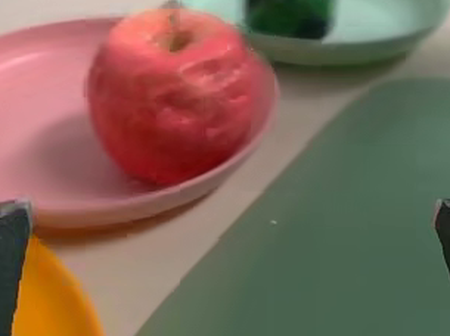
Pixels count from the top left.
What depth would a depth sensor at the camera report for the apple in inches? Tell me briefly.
Estimated at 9.3 inches.
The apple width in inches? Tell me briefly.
Something like 3.1 inches.
